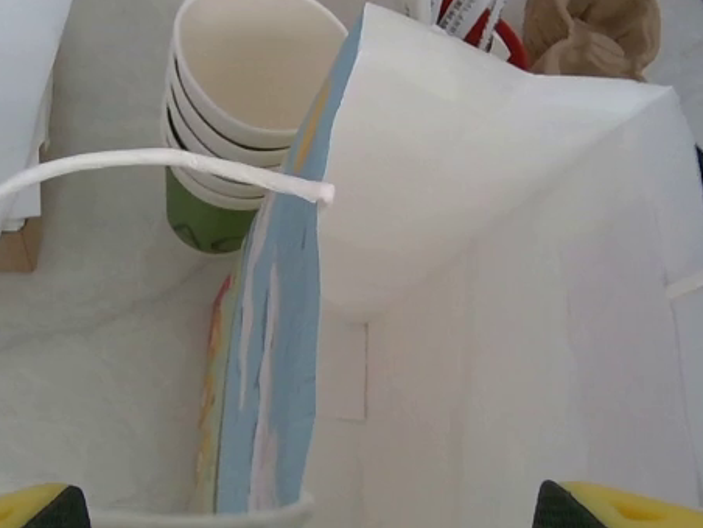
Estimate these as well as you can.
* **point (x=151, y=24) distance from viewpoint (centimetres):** 47.2
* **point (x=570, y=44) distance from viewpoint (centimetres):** 50.3
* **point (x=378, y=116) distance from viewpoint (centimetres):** 21.1
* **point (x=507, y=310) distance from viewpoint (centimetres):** 26.9
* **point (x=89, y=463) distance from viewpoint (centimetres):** 33.9
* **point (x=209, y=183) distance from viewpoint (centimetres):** 30.7
